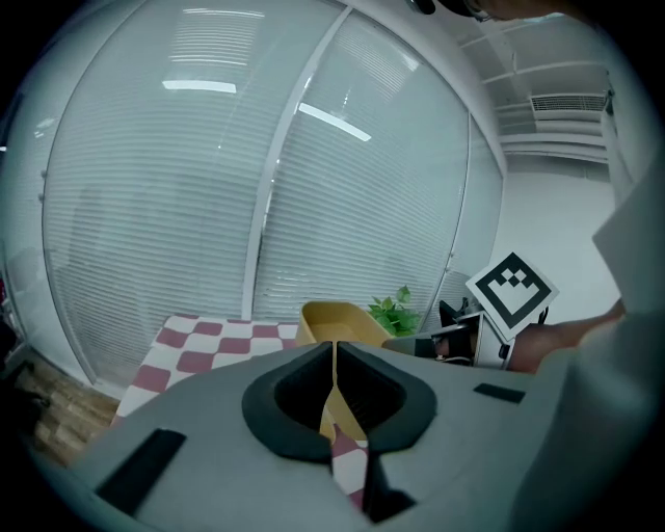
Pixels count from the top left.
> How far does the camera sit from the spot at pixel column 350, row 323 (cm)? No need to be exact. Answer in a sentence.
In this image, the depth of the spot at pixel column 350, row 323 is roughly 24 centimeters.
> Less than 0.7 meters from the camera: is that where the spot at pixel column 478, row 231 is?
no
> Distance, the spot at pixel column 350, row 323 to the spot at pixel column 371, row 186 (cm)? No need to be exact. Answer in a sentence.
The distance separating the spot at pixel column 350, row 323 and the spot at pixel column 371, row 186 is roughly 53 centimeters.
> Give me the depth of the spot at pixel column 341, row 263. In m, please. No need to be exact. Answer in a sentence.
From where the picture was taken, the spot at pixel column 341, row 263 is about 0.60 meters away.
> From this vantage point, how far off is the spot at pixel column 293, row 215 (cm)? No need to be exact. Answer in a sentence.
From where the picture was taken, the spot at pixel column 293, row 215 is about 49 centimeters away.
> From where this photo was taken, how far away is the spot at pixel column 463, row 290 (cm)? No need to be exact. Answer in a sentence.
Measured from the camera, the spot at pixel column 463, row 290 is 113 centimeters away.
